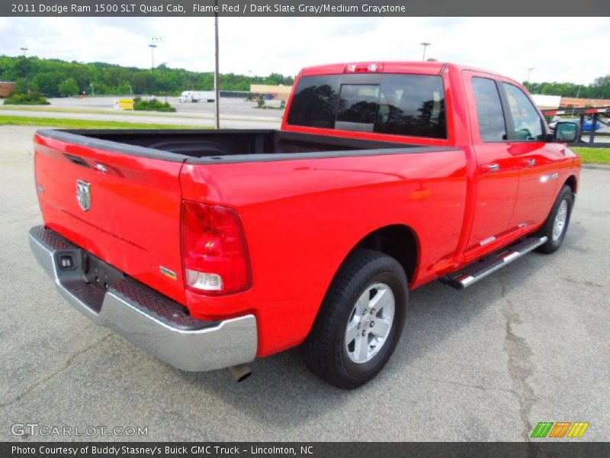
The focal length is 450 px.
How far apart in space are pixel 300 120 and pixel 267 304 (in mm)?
2814

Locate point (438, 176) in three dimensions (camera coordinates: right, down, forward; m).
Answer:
(0.88, -0.34, 2.98)

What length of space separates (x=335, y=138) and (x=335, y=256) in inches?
73.2

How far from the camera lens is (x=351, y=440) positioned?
235 cm

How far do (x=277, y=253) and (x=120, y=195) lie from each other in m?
0.86

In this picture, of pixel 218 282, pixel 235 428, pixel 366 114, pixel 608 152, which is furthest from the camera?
pixel 608 152

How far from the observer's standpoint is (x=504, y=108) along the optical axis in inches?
156

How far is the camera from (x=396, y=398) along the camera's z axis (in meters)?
2.70

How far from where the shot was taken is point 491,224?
12.3 feet

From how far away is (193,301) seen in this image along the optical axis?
1991mm

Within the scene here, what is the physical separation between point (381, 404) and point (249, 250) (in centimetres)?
135

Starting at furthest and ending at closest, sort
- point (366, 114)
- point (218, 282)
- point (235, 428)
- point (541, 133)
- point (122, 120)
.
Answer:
point (122, 120)
point (541, 133)
point (366, 114)
point (235, 428)
point (218, 282)

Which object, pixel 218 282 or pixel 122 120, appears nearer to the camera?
pixel 218 282

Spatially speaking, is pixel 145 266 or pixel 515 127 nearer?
pixel 145 266

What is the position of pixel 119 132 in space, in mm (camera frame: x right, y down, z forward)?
(-1464, -761, 3576)

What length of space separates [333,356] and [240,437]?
0.64 meters

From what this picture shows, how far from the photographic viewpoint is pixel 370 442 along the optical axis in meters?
2.34

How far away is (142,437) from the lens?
7.59 ft

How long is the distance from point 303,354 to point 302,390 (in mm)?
279

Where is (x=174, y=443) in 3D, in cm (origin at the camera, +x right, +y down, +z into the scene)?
(-66, 108, 229)

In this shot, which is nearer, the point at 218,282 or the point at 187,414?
the point at 218,282

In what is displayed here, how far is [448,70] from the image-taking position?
3410 mm

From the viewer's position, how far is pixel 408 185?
2.75m
